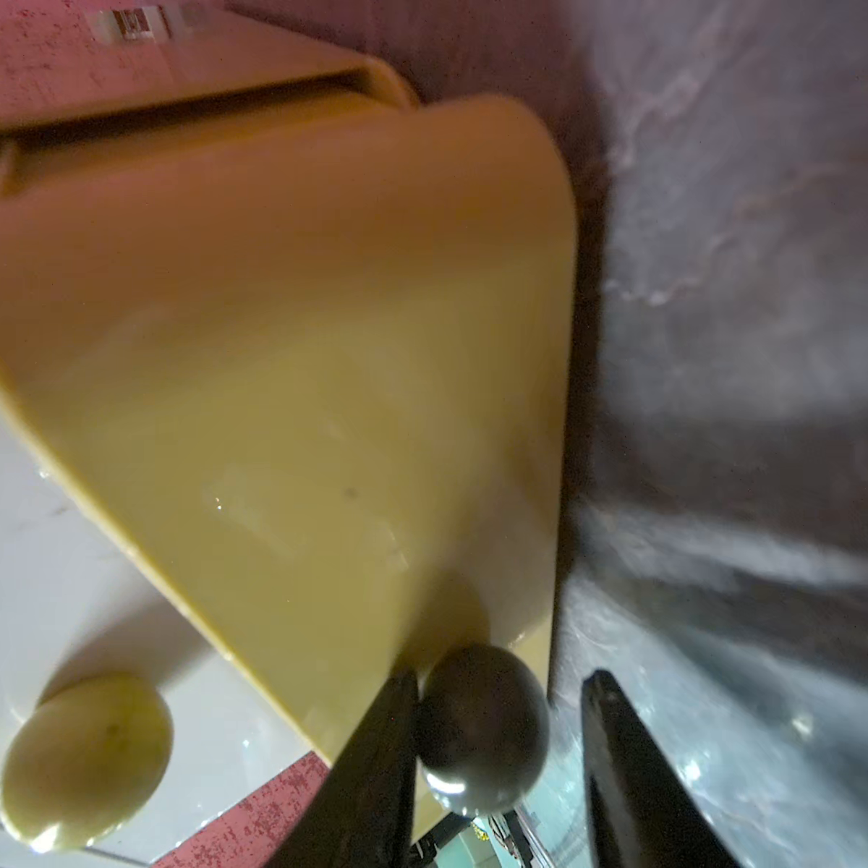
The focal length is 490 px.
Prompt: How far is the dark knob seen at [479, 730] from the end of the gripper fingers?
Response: Around 1.0 centimeters to the dark knob seen at [479, 730].

